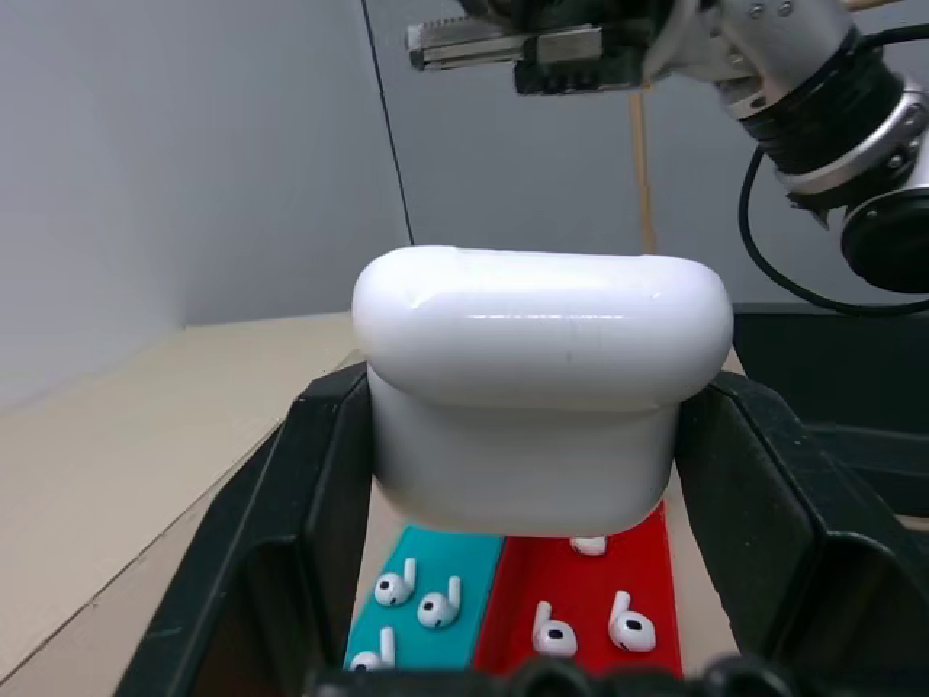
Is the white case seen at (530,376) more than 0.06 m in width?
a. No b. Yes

a.

